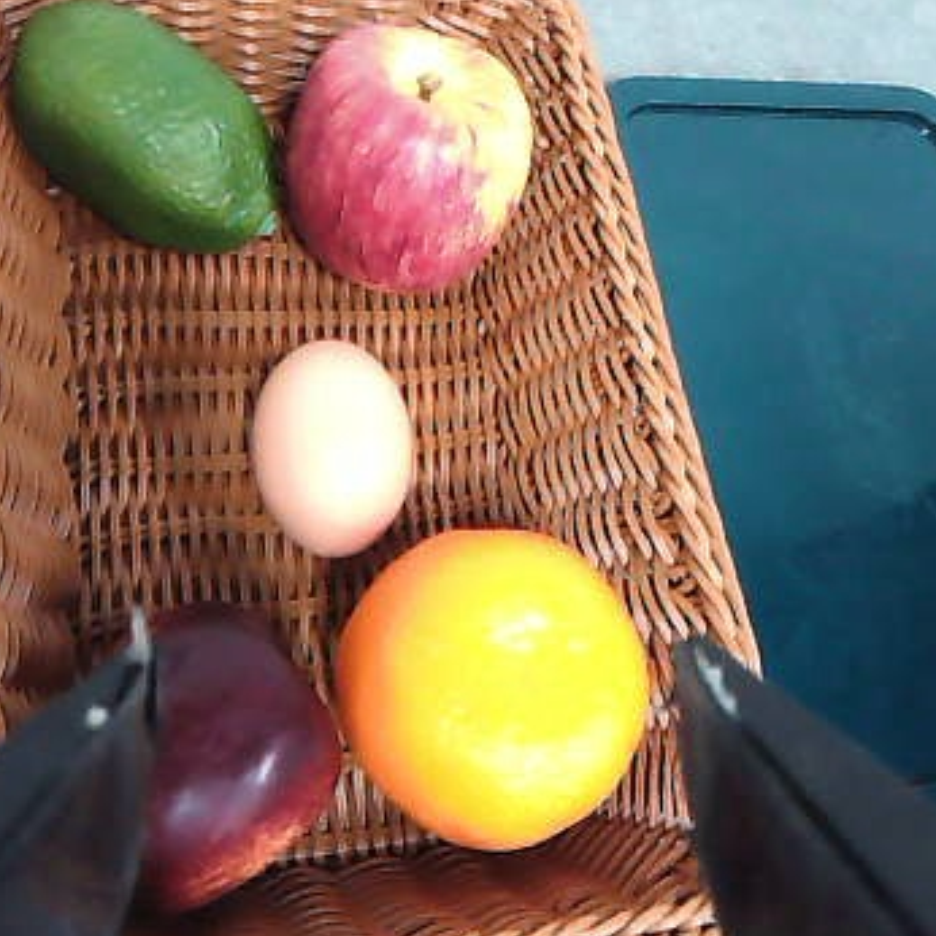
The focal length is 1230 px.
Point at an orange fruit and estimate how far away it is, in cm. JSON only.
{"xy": [488, 661], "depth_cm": 28.6}
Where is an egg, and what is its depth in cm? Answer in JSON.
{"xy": [331, 426], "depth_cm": 32.5}
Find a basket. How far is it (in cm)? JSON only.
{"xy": [90, 363], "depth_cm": 35.4}
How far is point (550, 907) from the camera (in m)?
0.284
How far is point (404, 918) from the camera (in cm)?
28.3
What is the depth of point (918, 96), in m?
0.500
